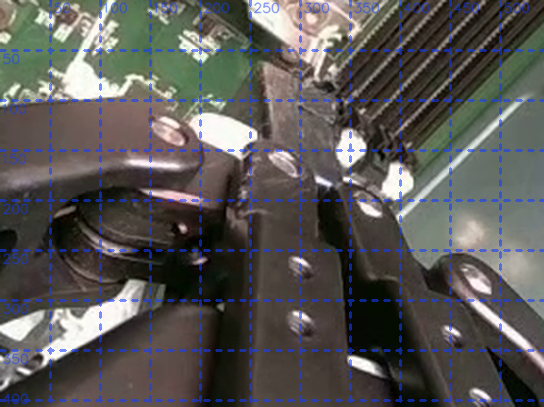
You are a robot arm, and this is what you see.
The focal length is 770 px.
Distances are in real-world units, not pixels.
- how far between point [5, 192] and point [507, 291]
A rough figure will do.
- about 3 inches
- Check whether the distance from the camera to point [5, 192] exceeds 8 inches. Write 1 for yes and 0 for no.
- 0
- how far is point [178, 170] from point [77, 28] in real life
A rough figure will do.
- about 5 inches
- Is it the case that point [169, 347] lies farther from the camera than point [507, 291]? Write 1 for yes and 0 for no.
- 0
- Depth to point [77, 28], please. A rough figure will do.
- about 9 inches
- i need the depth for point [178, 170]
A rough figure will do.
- about 4 inches
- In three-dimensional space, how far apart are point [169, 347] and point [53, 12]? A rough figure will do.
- about 7 inches
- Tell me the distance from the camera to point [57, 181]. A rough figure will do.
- about 4 inches
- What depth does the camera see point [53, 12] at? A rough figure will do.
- about 9 inches
